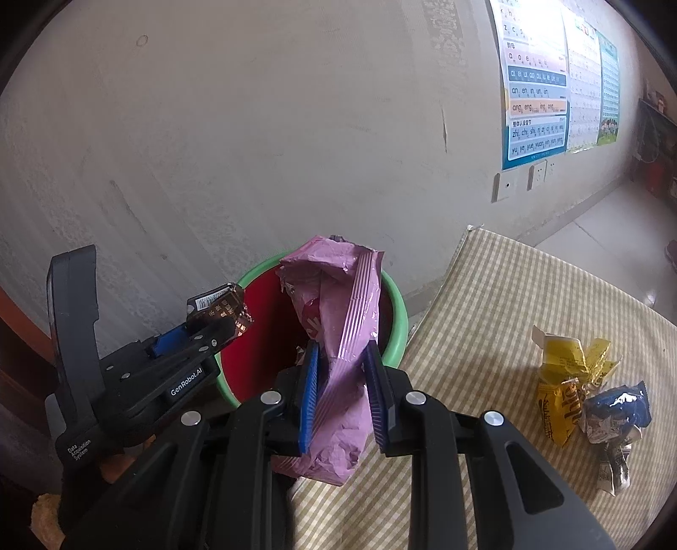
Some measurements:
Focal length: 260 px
Operator: What distance is the pink bag seen at (339, 360) from the camera at? [millimetres] Roughly is fine. Write numbers in words.
Robot: one hundred eight millimetres
Operator: How far from the camera would you say the surface at (210, 378) is? [millimetres] Roughly is fine. Write numbers in words.
Robot: one hundred thirty-seven millimetres
Operator: Depth of the surface at (492, 114) from the viewer? [millimetres] Roughly is fine. Write numbers in words.
Robot: four hundred fifteen millimetres
Operator: Straight-line distance, the surface at (256, 328) to the pink bag seen at (339, 360)? [millimetres] Roughly is fine. Write numbers in words.
Robot: three hundred nine millimetres
Operator: Work out how far the surface at (316, 132) is from the camera's viewpoint. [millimetres] Roughly is fine. Write numbers in words.
Robot: three hundred sixty-four millimetres
Operator: How far off is the surface at (256, 328) from whoever took this picture? [millimetres] Roughly is fine. Write numbers in words.
Robot: three hundred eighty-seven millimetres
Operator: Is the surface at (482, 356) out past 400 millimetres from the camera?
Robot: nope
